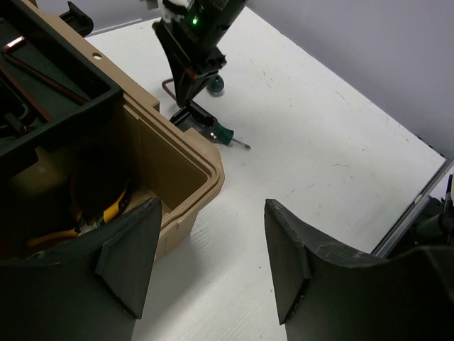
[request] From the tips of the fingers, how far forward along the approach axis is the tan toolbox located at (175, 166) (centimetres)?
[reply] 12.5 centimeters.
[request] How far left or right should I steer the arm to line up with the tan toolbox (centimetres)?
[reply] 4.8 centimeters left.
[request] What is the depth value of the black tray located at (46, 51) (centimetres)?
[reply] 36.0 centimeters.
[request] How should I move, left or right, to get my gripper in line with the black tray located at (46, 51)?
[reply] Left.
